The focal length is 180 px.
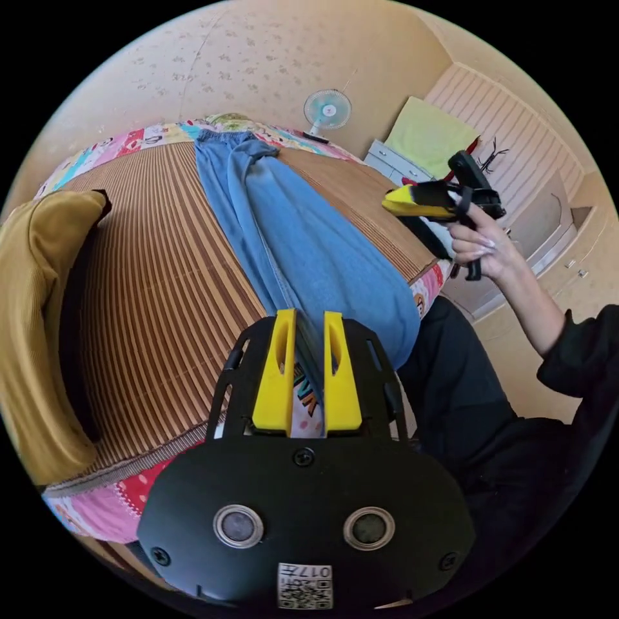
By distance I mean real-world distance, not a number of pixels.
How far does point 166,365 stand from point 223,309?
3.26 inches

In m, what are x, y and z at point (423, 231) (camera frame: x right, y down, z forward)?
(0.417, -0.317, 0.566)

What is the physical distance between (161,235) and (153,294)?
0.11 meters

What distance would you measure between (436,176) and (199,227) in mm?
2297

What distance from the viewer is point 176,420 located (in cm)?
11.4

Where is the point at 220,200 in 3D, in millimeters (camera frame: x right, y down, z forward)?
(-161, -204, 261)

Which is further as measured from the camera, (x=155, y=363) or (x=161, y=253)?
(x=161, y=253)

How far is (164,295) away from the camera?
0.538 ft

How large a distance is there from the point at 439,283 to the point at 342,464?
56.0 centimetres

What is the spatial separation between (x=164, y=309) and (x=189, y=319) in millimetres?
34

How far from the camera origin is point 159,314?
0.15 meters

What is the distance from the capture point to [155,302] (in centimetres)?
15.7

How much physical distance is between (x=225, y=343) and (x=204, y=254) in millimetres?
132

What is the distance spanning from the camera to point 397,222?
1.876 ft

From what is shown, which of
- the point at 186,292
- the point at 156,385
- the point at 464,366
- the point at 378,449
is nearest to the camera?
the point at 378,449

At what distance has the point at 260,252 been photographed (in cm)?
22.4

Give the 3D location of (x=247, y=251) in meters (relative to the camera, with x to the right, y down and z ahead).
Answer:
(-0.085, -0.086, 0.226)

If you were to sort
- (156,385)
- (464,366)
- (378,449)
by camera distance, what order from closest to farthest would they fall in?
(378,449) < (156,385) < (464,366)

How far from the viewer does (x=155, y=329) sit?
0.471 ft

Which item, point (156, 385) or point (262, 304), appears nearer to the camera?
point (156, 385)

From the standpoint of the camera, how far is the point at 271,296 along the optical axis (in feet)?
0.67

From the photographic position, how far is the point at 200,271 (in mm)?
197

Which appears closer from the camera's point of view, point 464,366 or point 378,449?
point 378,449
